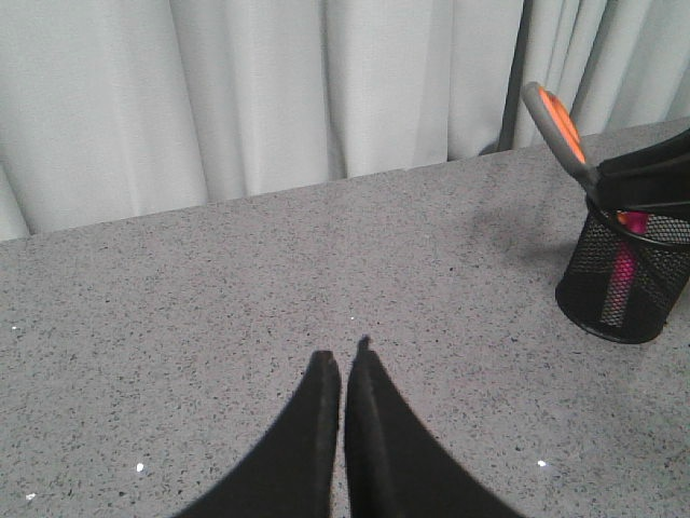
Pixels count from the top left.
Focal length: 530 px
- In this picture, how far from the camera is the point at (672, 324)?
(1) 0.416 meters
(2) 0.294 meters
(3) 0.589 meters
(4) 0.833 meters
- (1)
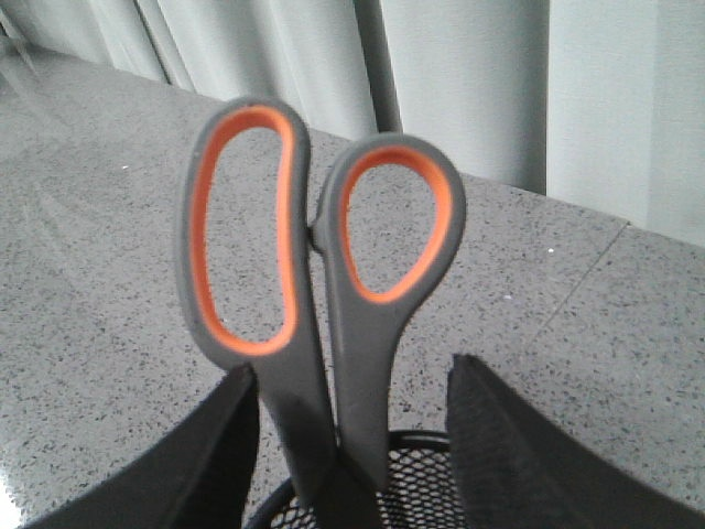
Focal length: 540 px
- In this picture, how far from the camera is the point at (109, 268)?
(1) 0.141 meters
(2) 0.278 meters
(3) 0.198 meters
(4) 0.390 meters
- (4)
